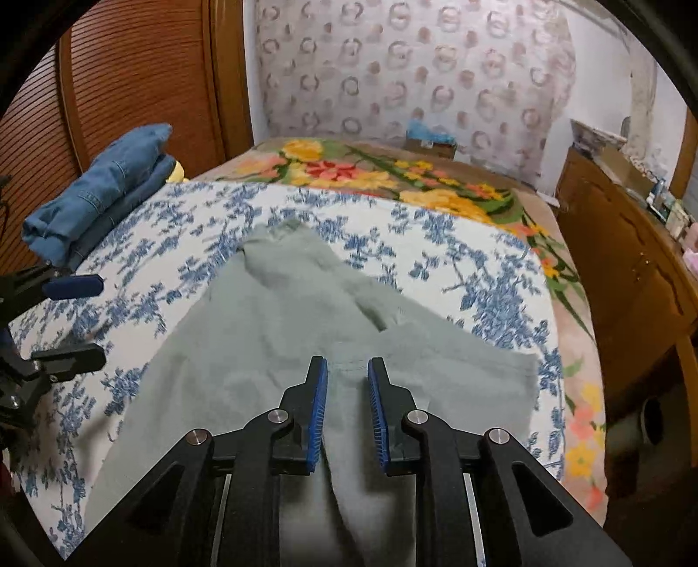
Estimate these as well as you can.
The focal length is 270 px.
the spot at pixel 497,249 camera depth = 25.8 cm.
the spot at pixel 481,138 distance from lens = 145.0 cm.
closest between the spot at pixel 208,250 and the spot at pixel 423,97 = The spot at pixel 208,250.
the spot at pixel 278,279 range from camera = 19.6 cm.
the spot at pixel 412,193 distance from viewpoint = 84.9 cm.
